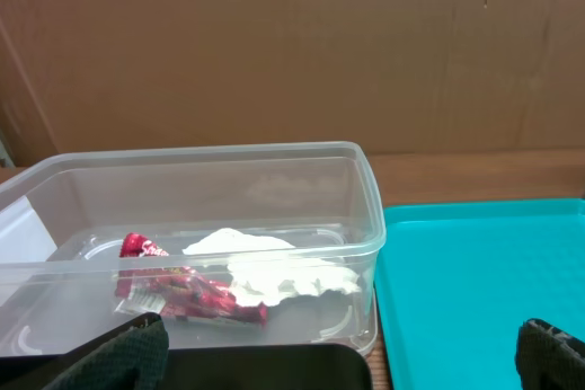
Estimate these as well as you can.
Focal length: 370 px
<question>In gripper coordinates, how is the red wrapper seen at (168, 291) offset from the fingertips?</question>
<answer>Left: 4.7 inches; down: 3.5 inches; forward: 4.9 inches.</answer>
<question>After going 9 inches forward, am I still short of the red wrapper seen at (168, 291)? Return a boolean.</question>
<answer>False</answer>
